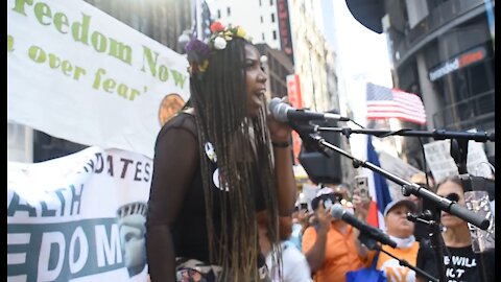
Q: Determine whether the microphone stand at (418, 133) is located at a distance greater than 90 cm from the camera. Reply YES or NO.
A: YES.
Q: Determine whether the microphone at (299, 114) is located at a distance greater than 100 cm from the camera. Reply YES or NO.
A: YES.
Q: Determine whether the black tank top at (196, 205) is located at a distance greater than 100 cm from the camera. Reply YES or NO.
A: YES.
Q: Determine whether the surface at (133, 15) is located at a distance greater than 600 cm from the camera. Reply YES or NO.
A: NO.
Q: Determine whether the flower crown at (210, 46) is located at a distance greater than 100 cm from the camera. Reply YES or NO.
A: YES.
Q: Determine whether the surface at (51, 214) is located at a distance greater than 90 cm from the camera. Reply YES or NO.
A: YES.
